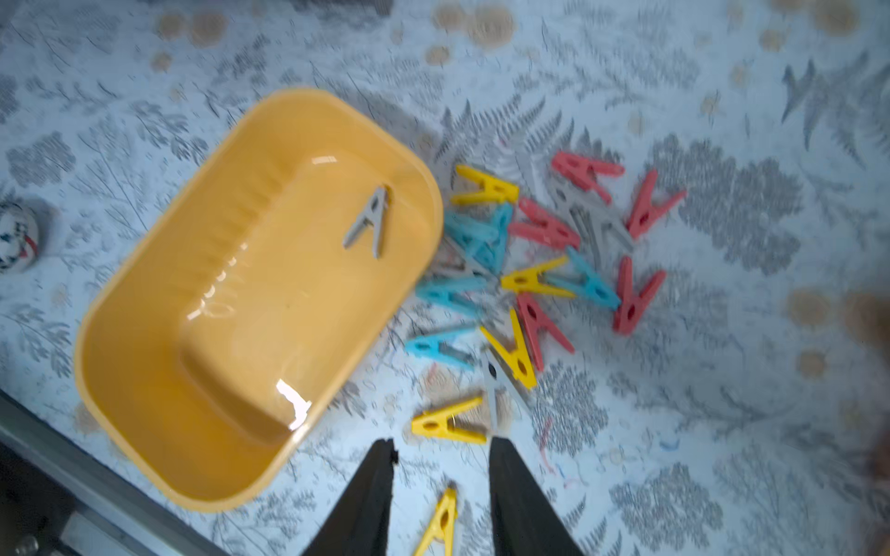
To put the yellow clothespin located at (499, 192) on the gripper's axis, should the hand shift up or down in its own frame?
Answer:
up
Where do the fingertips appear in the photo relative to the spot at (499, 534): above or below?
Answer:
Above.
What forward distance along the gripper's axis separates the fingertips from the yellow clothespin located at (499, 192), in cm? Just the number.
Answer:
19.8
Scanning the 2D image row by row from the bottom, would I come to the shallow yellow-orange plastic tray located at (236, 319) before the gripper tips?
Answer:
No.
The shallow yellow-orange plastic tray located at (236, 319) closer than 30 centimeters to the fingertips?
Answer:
Yes.
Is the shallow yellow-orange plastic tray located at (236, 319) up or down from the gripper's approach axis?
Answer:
down
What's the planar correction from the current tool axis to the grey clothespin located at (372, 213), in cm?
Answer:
5.8 to the left, 1.7 up
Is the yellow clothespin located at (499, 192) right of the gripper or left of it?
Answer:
right
